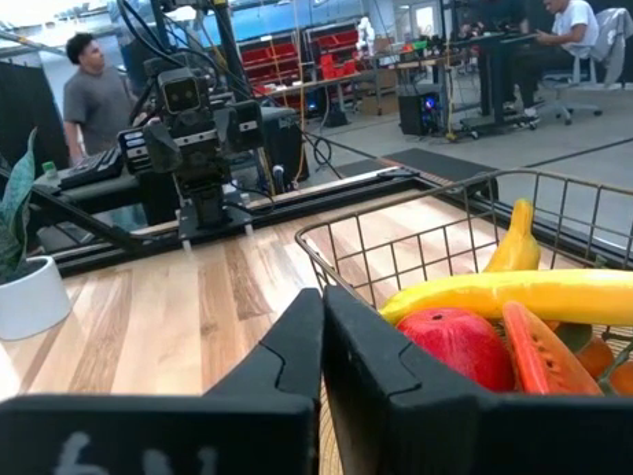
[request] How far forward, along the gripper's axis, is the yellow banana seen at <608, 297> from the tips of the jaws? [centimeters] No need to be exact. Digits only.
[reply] 14
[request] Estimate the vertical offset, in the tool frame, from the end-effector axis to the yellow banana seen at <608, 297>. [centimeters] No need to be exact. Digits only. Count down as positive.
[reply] 8
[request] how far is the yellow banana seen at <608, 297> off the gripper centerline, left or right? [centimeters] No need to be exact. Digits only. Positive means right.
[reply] 19
